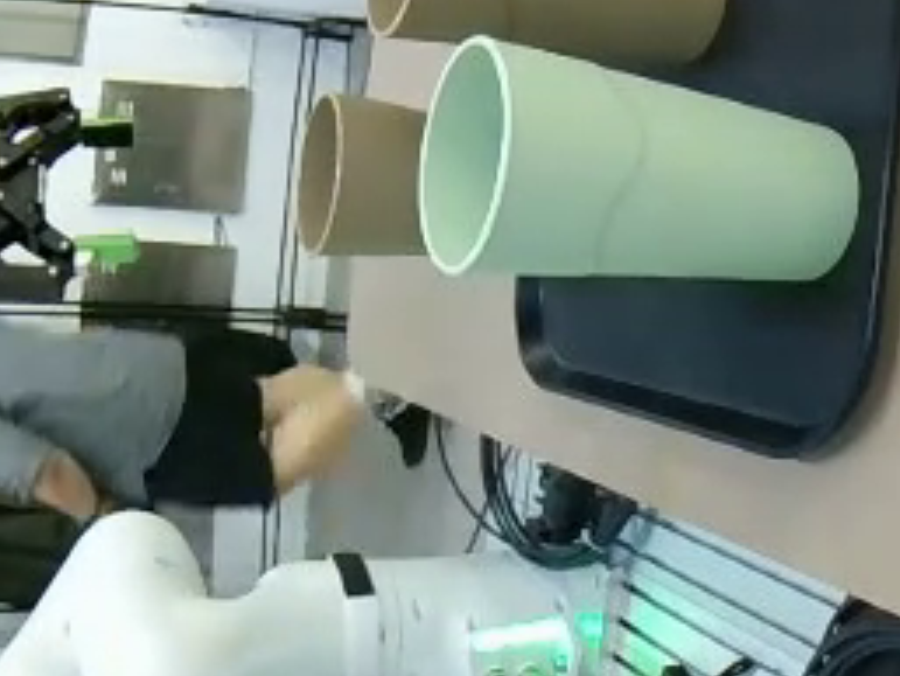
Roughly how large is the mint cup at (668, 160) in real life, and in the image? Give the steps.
Physical size ≈ 17.2 cm
Opposite edges: (421, 156), (852, 163)
Size in the image = sqrt((852 - 421)^2 + (163 - 156)^2) = 431 px
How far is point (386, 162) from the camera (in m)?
0.605
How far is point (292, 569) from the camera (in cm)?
98.3
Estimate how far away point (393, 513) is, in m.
3.785
